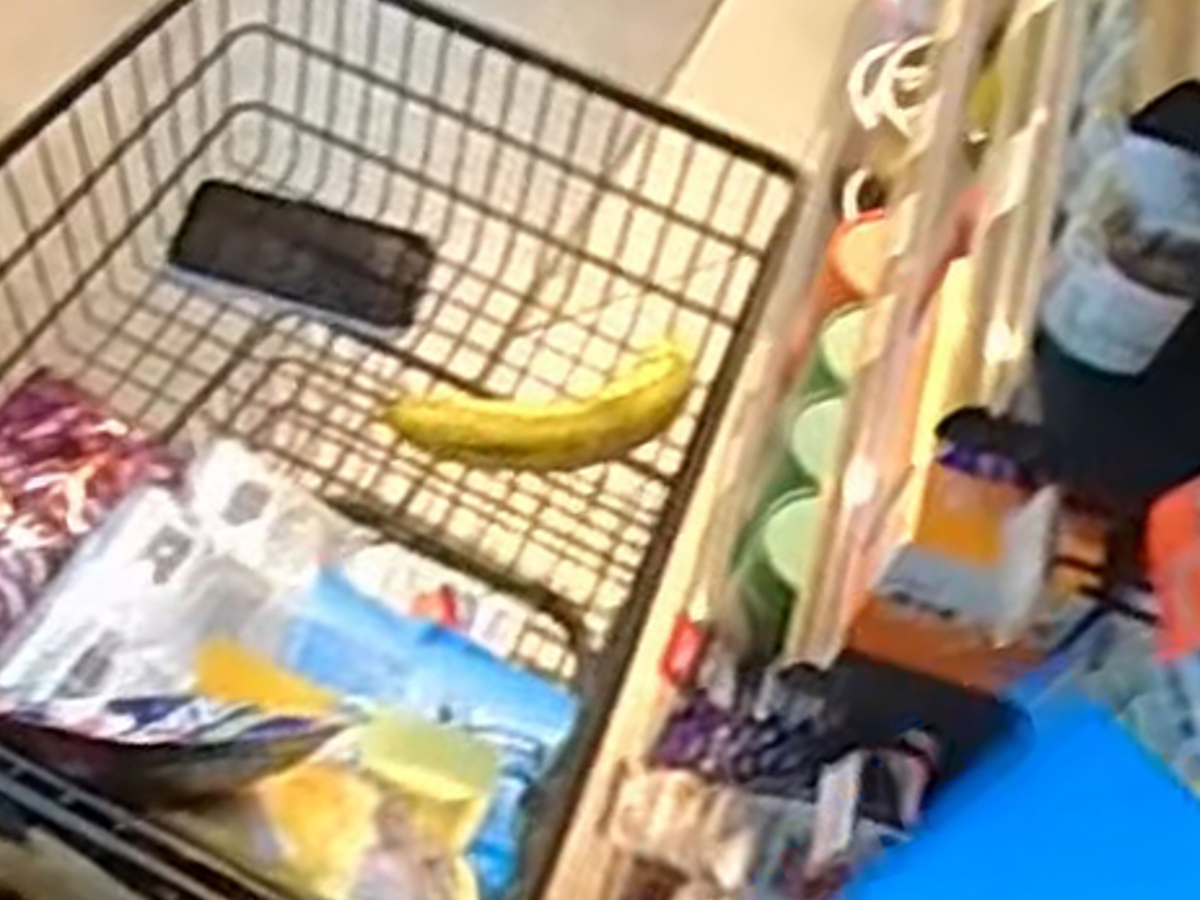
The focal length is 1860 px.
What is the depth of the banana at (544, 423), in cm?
109.2
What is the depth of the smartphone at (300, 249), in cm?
115.7
